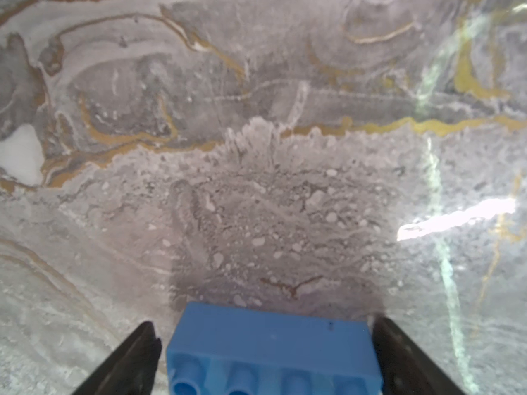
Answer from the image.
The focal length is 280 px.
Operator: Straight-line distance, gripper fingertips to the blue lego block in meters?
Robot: Roughly 0.016 meters.
